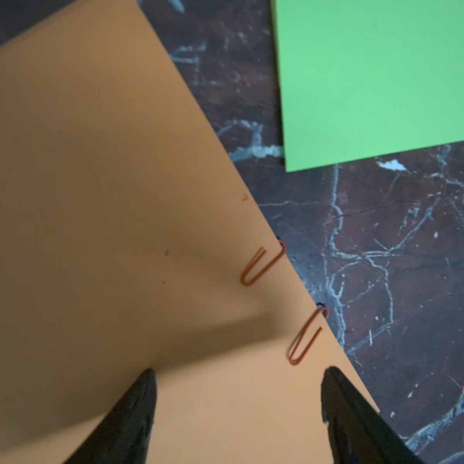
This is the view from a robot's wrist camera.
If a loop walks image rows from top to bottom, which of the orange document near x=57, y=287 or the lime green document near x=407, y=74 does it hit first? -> the lime green document
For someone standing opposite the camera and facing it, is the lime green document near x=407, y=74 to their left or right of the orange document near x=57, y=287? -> left
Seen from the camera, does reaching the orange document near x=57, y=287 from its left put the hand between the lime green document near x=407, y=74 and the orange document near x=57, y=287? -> no
